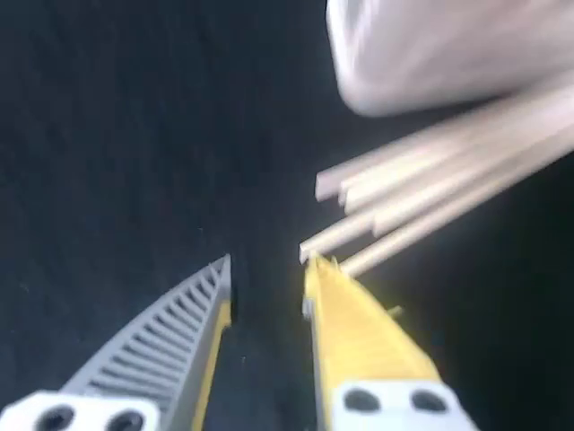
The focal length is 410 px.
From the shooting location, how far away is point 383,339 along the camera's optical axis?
94 millimetres

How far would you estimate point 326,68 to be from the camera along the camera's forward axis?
0.209 metres

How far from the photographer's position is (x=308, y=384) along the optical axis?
0.216 m

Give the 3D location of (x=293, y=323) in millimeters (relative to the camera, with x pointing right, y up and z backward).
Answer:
(9, -60, -215)

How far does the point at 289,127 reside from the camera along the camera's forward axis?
211 mm

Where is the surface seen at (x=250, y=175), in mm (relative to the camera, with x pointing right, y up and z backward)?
(-13, 18, -213)

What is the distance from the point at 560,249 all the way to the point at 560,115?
0.217ft

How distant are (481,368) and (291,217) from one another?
12.5cm

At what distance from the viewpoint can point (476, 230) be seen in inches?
8.14

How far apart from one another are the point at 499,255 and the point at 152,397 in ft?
0.618

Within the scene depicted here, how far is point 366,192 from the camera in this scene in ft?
0.683

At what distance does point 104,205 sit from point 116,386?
0.156 meters

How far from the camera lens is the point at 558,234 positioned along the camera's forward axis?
8.06 inches

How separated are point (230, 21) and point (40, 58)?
4.07 inches

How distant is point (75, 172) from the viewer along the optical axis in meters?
0.218

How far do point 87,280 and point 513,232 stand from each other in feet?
0.731

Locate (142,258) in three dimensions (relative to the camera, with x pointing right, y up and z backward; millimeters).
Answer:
(-72, -26, -218)

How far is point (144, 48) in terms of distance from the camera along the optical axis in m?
0.214
